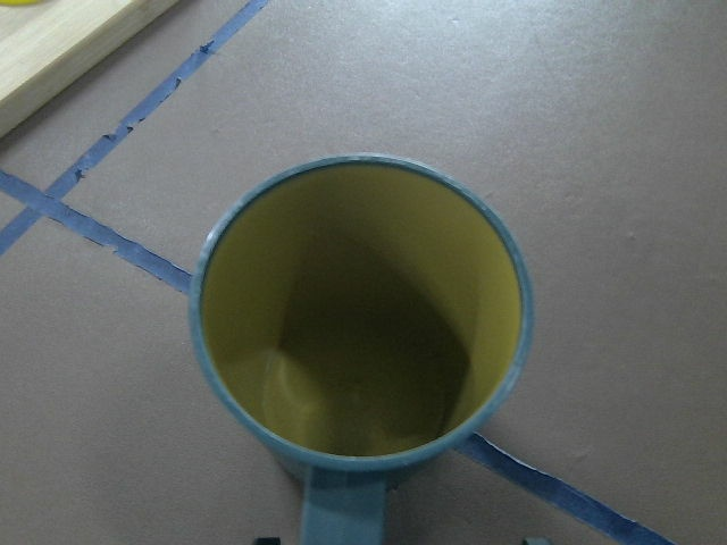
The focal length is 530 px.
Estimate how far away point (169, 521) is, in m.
0.187
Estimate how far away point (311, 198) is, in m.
0.155
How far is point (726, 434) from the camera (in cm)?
21.0
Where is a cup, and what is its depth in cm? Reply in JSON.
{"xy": [361, 301], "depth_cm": 20.8}
